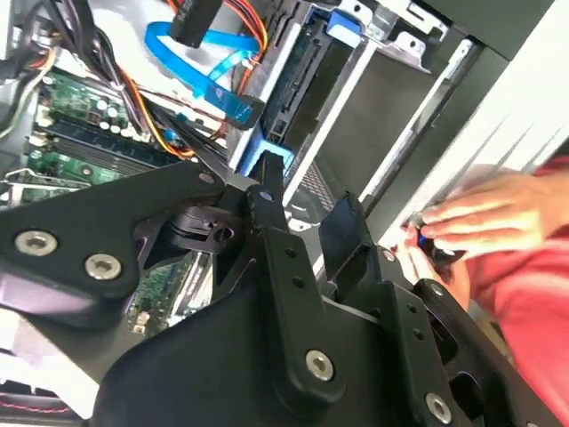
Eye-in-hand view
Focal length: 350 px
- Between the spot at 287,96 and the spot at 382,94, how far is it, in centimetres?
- 10.9cm.
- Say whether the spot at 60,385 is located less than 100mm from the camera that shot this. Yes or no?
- Yes.
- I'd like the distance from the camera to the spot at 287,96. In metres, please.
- 0.193m.
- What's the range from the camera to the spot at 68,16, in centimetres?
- 18.7cm.
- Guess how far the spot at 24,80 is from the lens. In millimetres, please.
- 282mm.
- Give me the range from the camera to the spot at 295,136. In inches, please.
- 8.1in.
